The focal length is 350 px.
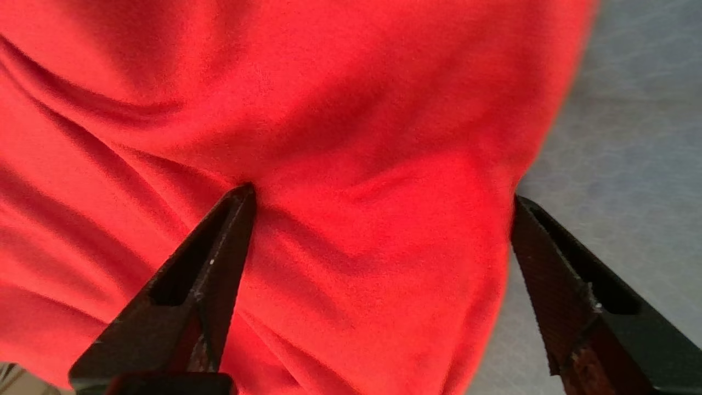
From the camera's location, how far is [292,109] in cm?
10.0

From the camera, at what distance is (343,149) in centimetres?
10.8

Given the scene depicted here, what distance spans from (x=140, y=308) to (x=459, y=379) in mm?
134

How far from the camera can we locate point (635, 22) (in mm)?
94

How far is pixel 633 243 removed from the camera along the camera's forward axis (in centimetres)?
12.6

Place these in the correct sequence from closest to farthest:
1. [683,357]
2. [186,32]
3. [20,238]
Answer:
[683,357], [186,32], [20,238]

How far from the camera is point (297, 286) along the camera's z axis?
13.0 cm

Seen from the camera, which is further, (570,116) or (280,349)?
(280,349)

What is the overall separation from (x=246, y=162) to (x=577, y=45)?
0.322 feet

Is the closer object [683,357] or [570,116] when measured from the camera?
[683,357]

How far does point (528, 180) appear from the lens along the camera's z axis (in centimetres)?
11.8

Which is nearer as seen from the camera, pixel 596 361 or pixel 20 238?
pixel 596 361

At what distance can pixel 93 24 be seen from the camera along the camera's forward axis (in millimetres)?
93

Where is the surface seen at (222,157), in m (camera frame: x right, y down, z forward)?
(-0.041, -0.013, 0.112)

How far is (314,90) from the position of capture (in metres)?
0.098

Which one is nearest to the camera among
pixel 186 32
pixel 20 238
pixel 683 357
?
pixel 683 357

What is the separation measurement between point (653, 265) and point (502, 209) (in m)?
0.071

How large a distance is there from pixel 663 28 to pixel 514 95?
0.044 meters

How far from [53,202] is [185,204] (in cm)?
5.6

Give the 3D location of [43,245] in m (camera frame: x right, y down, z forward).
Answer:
(-0.119, 0.018, 0.135)

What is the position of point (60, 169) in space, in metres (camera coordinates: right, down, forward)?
(-0.102, -0.010, 0.123)

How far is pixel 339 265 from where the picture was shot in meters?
0.126

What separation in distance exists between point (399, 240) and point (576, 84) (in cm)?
7.1
